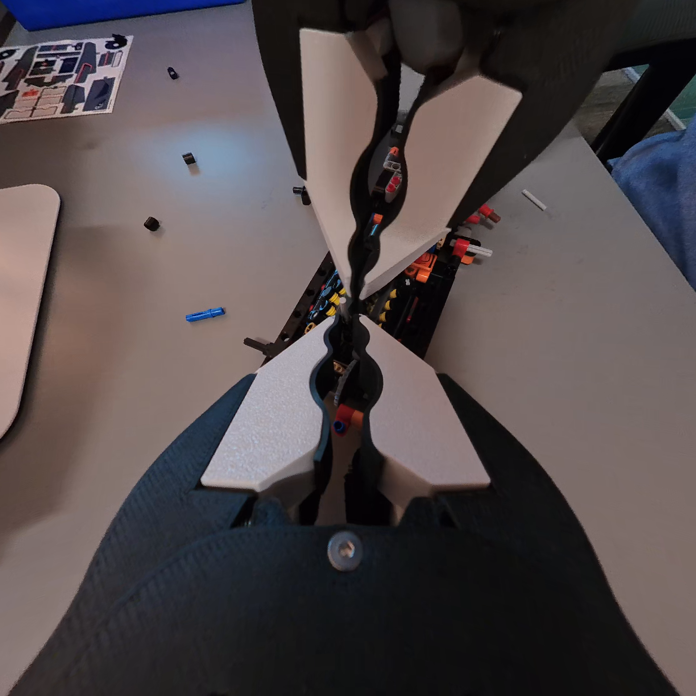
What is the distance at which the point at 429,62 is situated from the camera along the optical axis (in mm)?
90

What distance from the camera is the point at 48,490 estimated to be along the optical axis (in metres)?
0.159

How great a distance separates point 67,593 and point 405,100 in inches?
17.22

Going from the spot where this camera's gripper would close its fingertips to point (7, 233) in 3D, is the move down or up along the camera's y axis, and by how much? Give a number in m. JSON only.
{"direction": "up", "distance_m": 0.074}

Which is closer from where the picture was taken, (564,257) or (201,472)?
(201,472)

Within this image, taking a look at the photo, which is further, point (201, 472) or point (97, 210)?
point (97, 210)

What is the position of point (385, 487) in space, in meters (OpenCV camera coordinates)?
(0.009, 0.034, 0.072)

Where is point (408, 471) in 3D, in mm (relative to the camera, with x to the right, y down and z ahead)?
(14, 28, 65)

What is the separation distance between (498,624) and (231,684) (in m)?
0.036

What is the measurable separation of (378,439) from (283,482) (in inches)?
0.97

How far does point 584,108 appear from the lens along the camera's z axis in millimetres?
1416

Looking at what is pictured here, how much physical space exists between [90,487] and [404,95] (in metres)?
0.406

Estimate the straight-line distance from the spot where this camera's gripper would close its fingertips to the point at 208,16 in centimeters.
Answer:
47.5

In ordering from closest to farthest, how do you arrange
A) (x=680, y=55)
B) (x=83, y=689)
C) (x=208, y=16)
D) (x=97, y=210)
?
(x=83, y=689), (x=97, y=210), (x=680, y=55), (x=208, y=16)

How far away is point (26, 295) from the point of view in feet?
0.671

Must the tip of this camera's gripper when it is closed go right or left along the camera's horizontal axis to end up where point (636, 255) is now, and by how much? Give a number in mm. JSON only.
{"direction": "right", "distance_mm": 209}

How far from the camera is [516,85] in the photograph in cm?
7.4

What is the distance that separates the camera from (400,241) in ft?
0.381

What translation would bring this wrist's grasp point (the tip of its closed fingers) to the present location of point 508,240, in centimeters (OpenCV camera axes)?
(12.0, -6.5, 6.8)

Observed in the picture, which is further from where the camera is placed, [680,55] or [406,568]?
[680,55]

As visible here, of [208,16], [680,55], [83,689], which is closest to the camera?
[83,689]

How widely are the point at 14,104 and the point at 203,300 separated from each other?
33.3 centimetres

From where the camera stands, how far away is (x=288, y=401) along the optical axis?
8.5cm

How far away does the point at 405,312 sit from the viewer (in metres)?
0.167

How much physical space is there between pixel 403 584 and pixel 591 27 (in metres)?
0.116

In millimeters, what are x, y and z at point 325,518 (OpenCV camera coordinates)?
(-12, 89, 152)

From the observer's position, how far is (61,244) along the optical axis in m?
0.226
